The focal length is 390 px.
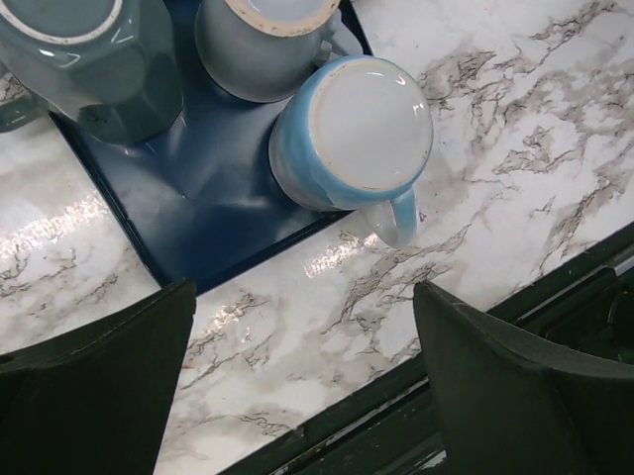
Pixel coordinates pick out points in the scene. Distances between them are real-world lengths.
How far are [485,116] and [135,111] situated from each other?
277 millimetres

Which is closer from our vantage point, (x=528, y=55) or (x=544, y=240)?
(x=528, y=55)

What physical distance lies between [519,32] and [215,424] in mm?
413

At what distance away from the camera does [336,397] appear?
32.2 cm

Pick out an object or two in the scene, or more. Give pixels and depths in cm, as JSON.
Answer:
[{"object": "upside-down light blue mug", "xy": [362, 134], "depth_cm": 20.7}, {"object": "tray", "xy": [199, 198], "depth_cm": 27.4}]

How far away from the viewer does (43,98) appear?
7.14 inches

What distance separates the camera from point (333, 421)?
0.33m

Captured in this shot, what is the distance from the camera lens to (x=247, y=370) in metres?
0.30

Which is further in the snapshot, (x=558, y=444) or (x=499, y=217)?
(x=499, y=217)

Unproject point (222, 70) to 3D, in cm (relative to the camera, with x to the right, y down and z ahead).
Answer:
(-6.2, -11.0, 24.7)

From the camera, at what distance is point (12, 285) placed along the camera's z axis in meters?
0.25

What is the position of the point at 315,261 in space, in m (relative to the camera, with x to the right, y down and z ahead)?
(-0.003, 0.015, 0.305)

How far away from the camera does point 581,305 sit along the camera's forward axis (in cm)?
38.2

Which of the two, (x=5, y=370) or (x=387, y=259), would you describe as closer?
(x=5, y=370)

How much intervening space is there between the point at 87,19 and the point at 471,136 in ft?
0.94

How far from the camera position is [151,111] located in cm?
21.6

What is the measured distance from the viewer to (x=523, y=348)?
0.267 ft

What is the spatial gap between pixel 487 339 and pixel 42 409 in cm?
9.0
